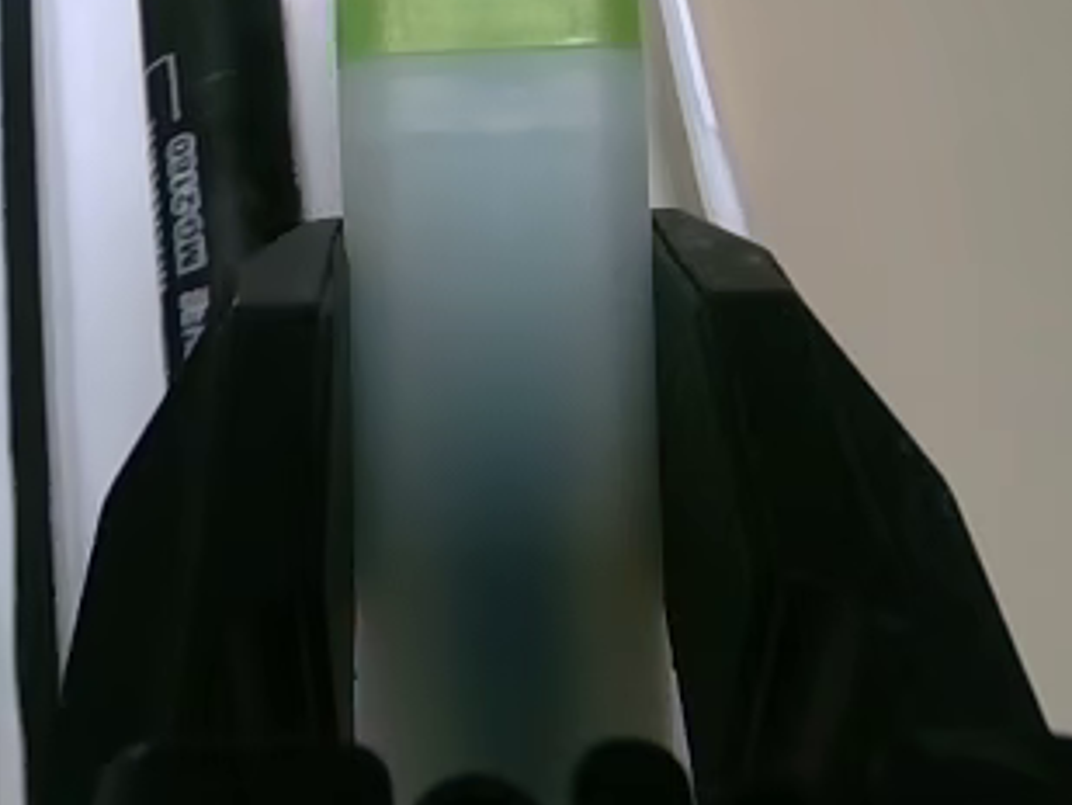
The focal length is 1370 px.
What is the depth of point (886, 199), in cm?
16.4
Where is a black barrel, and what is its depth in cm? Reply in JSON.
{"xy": [216, 53], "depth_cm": 17.1}
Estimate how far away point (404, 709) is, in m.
0.102
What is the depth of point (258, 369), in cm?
9.4
